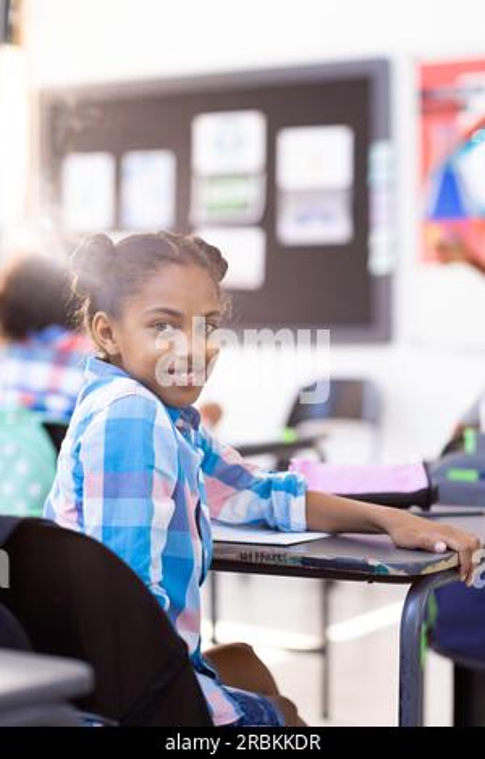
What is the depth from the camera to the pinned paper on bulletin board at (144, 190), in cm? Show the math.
Edges: (147, 150), (147, 231)
Physical size parallel to the image plane ≈ 35.9 cm
Size in the image = 231 - 150 = 81 px
Focal length ≈ 1200 px
Depth = focal length · physical size / size in the image = 1200 · 35.9 / 81 = 531.9 cm
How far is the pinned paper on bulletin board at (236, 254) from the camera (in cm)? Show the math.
Edges: (197, 233), (265, 234)
Physical size parallel to the image plane ≈ 28.9 cm
Size in the image = √((265 - 197)² + (234 - 233)²) = 68 px
Depth = focal length · physical size / size in the image = 1200 · 28.9 / 68 = 510.0 cm
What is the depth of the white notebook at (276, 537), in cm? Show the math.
Edges: (211, 526), (327, 537)
Physical size parallel to the image plane ≈ 14.4 cm
Size in the image = √((327 - 211)² + (537 - 526)²) = 117 px
Depth = focal length · physical size / size in the image = 1200 · 14.4 / 117 = 147.7 cm
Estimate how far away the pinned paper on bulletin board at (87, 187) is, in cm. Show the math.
Edges: (87, 152), (87, 232)
Physical size parallel to the image plane ≈ 35.9 cm
Size in the image = 232 - 152 = 80 px
Depth = focal length · physical size / size in the image = 1200 · 35.9 / 80 = 538.5 cm
